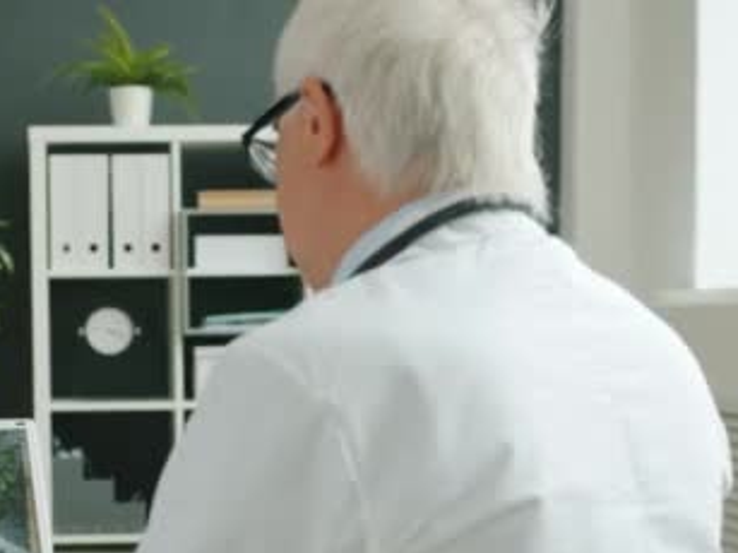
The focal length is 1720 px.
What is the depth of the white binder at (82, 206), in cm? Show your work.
Edges: (79, 152), (78, 273)
Physical span ≈ 34.7 cm
Span in the image = √((79 − 78)² + (273 − 152)²) = 121 px
Distance from the camera = focal length × physical span / span in the image = 1720 × 34.7 / 121 = 493.3 cm
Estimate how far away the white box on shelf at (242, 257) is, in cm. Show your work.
Edges: (193, 254), (286, 255)
Physical span ≈ 26.8 cm
Span in the image = √((286 − 193)² + (255 − 254)²) = 93 px
Distance from the camera = focal length × physical span / span in the image = 1720 × 26.8 / 93 = 495.7 cm
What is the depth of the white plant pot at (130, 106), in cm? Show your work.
Edges: (108, 105), (153, 105)
Physical span ≈ 13.0 cm
Span in the image = 153 − 108 = 45 px
Distance from the camera = focal length × physical span / span in the image = 1720 × 13.0 / 45 = 496.9 cm
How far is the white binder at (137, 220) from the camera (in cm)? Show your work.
Edges: (140, 152), (141, 273)
Physical span ≈ 34.6 cm
Span in the image = √((141 − 140)² + (273 − 152)²) = 121 px
Distance from the camera = focal length × physical span / span in the image = 1720 × 34.6 / 121 = 491.8 cm
